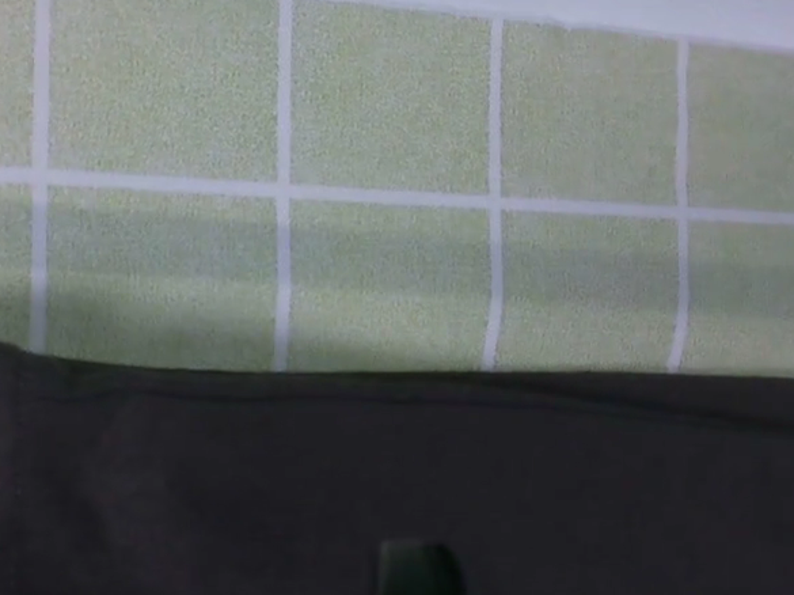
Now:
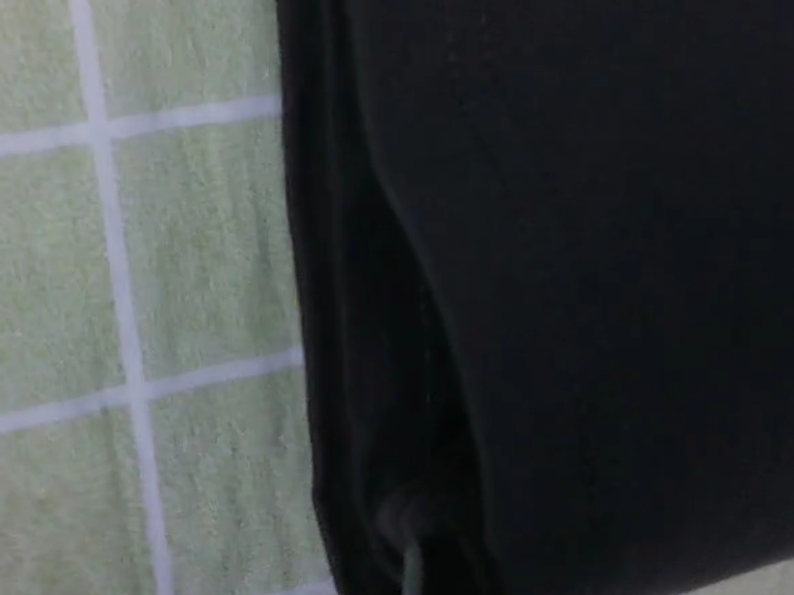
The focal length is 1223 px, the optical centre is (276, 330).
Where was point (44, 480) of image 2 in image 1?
out of view
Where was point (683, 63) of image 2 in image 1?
out of view
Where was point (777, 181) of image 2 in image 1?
out of view
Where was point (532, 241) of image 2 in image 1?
out of view
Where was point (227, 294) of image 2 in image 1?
out of view
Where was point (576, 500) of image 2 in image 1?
out of view
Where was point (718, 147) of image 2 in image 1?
out of view
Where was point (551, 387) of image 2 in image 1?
out of view
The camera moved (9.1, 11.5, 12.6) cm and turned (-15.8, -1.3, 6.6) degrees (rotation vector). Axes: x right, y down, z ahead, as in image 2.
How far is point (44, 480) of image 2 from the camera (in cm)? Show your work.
In image 1: out of view, so can't triangulate
Estimated depth ≈ 16.8 cm
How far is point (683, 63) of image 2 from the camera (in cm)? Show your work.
In image 1: out of view, so can't triangulate
Estimated depth ≈ 17.9 cm
